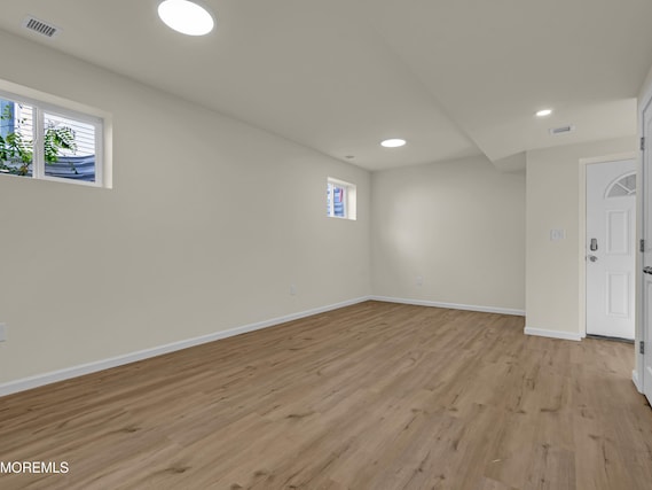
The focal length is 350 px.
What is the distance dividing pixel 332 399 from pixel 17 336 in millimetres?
2295

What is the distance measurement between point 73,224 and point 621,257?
5.47 meters

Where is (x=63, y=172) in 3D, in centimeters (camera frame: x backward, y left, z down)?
(-282, 216, -60)

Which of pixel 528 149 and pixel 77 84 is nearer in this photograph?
pixel 77 84

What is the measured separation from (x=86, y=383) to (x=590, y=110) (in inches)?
187

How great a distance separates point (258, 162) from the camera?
4.41 m

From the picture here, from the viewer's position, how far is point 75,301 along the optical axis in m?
2.73

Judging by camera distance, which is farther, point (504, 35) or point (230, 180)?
point (230, 180)

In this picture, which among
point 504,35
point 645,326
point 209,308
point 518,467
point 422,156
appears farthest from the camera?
point 422,156

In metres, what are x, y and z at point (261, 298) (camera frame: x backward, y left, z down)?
(-4.44, 0.83, 0.69)

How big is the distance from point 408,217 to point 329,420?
4784 millimetres

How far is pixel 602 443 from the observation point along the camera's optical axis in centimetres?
190

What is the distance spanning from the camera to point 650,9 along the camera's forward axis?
182cm

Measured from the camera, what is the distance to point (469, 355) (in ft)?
11.2

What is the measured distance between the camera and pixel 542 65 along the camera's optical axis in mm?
2384

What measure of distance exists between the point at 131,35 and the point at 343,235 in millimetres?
4191

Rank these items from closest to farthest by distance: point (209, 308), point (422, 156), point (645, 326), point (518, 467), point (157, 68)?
1. point (518, 467)
2. point (645, 326)
3. point (157, 68)
4. point (209, 308)
5. point (422, 156)

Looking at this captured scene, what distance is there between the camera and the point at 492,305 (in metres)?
5.59

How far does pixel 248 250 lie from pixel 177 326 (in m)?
1.21

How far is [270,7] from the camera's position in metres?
2.13

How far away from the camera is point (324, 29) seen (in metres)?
2.36

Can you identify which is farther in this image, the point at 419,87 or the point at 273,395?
the point at 419,87

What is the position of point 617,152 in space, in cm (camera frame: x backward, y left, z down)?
(-377, -312, -100)
